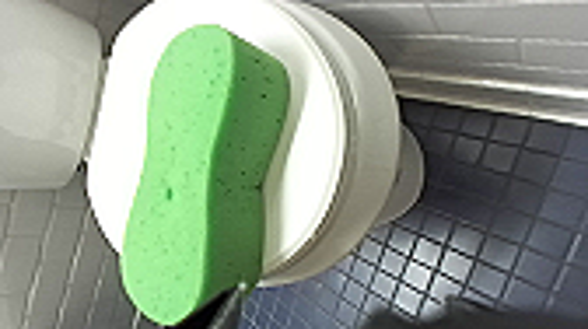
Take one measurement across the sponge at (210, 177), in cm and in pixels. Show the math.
Actual span ≈ 9.9 cm
Edges: (146, 167), (260, 186)
Span in pixels = √((260 - 146)² + (186 - 167)²) = 116 px
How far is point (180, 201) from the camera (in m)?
0.23
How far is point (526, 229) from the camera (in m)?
0.50
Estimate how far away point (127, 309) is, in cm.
98.7
